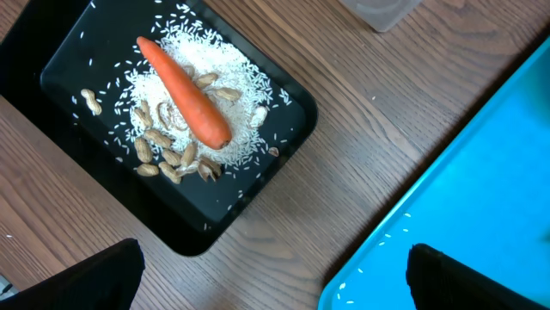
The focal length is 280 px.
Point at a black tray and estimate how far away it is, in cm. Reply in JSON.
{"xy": [59, 52], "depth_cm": 28.4}
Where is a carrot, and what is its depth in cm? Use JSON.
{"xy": [185, 90], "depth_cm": 24.4}
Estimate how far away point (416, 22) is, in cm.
25.1
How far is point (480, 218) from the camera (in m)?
0.257
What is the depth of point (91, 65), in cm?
28.2
